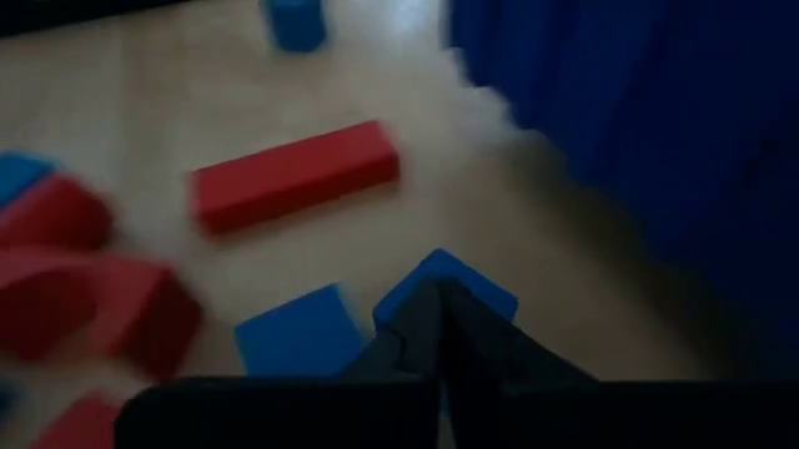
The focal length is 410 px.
From where this photo was taken, how far away is the long red block @ (296, 176)?
It's 6.4 in away.
Find the true width of the long red block @ (296, 176).
Maybe 1.2 in.
What does the long red block @ (296, 176) measure lengthwise?
I'd put the long red block @ (296, 176) at 3.3 in.
